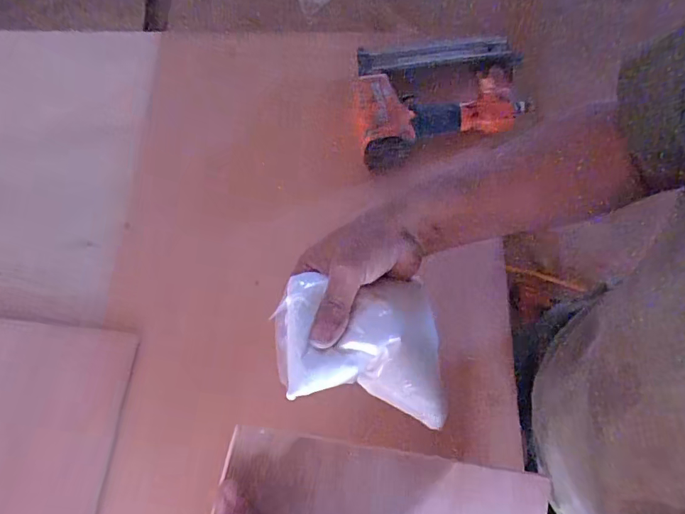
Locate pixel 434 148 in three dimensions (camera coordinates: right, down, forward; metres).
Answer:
(0.116, -0.136, 0.566)

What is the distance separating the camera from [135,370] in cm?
53.5

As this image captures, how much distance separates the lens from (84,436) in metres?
0.506

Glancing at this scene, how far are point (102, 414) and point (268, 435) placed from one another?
0.306 metres

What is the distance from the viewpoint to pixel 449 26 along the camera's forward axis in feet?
1.915

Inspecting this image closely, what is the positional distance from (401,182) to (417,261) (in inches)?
8.48

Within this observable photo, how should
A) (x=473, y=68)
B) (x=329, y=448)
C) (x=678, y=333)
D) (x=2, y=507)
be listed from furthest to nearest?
(x=473, y=68), (x=2, y=507), (x=329, y=448), (x=678, y=333)

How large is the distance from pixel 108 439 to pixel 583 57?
0.722 metres

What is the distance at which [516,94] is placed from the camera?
563 millimetres

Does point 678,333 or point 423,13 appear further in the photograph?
point 423,13

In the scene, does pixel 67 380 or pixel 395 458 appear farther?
pixel 67 380

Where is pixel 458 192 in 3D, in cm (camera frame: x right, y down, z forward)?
(15.2, -8.4, 59.2)

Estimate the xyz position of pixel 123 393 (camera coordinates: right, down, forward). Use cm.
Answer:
(-25.5, 16.0, 52.8)

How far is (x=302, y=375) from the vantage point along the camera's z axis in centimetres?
32.8

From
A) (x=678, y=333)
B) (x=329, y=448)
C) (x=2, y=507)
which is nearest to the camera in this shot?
(x=678, y=333)

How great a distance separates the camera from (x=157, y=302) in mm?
548

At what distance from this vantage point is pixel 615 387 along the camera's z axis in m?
0.301

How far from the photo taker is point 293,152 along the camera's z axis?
1.791 feet

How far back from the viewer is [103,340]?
524 mm

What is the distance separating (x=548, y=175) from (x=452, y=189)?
4.74 inches

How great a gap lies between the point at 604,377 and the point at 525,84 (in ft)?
1.306

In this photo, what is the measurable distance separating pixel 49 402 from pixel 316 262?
362 mm

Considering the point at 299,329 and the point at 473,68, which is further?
the point at 473,68
